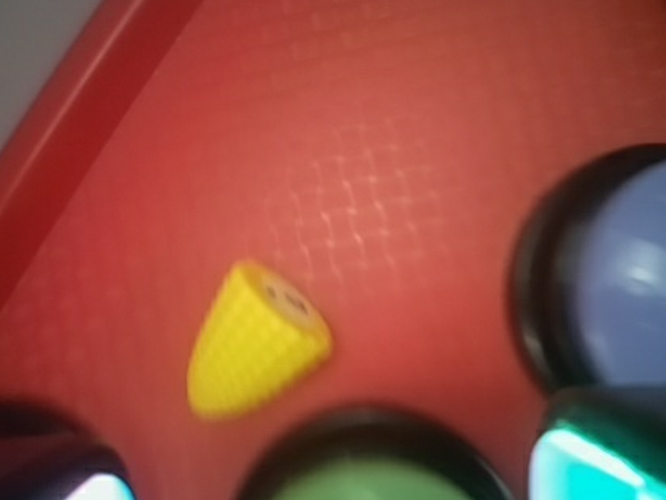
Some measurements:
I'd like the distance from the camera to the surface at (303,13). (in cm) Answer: 16.6cm
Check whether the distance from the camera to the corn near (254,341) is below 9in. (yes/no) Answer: Yes
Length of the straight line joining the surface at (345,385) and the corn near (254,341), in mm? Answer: 35mm
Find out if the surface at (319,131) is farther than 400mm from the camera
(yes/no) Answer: No
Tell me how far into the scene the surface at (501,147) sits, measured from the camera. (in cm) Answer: 15.9cm
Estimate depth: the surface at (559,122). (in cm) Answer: 15.9cm
